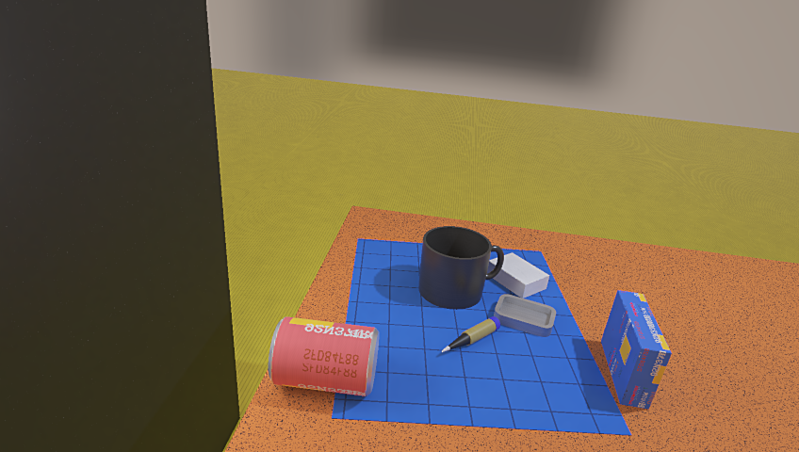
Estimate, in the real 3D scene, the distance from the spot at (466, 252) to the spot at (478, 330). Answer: ~16 cm
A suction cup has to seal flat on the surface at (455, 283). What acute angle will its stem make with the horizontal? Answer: ~1°
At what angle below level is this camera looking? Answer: ~27°
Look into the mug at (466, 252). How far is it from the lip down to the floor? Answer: ~8 cm
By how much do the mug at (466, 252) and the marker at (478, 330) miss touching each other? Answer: ~4 cm
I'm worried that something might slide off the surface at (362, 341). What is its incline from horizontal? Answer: ~16°
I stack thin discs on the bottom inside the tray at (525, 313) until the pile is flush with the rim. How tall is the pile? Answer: ~1 cm
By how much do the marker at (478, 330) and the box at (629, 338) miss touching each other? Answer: ~14 cm
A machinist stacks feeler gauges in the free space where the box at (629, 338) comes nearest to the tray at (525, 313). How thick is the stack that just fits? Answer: ~6 cm
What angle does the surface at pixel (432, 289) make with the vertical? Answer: ~2°
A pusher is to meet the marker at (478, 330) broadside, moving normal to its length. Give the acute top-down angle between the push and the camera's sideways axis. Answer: ~47°
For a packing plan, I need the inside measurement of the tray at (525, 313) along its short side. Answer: ~4 cm
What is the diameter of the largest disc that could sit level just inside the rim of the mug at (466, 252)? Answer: ~9 cm
